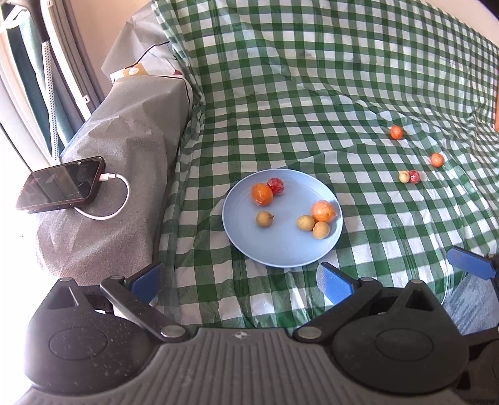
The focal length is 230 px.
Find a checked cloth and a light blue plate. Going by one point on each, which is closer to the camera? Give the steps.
Checked cloth: at (300, 85), depth ≈ 58.3 cm
Light blue plate: at (279, 245), depth ≈ 36.0 cm
Comparison: 36.0 < 58.3
Closer to the camera: light blue plate
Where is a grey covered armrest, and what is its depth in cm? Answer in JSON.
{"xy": [136, 130], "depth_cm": 34.7}
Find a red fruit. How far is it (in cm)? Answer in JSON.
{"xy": [276, 184], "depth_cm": 40.8}
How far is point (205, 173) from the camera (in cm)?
47.2
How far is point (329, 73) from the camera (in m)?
0.583
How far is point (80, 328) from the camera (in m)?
0.050
